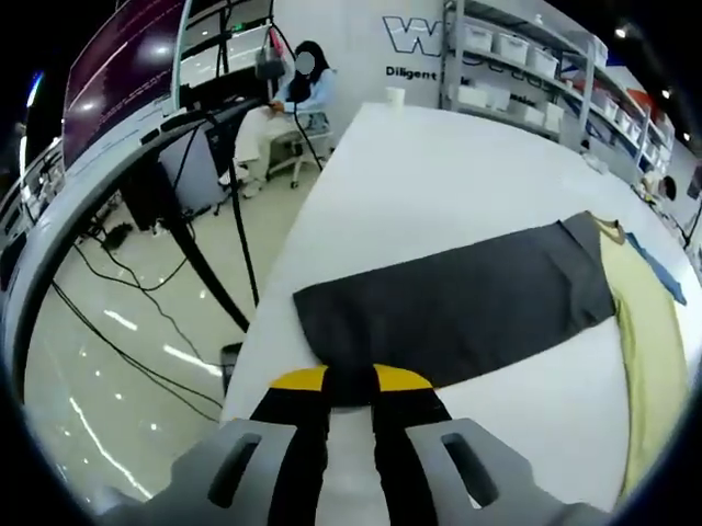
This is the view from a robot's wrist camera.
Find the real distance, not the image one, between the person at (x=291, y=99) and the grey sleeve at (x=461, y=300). around 1.928 meters
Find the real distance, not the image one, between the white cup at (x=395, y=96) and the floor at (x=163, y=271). around 1.780 meters
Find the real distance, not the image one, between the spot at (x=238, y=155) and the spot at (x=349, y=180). around 1.597 meters
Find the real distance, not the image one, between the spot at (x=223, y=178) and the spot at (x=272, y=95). around 1.098 meters
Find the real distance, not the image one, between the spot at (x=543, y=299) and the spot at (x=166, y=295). around 1.730 meters
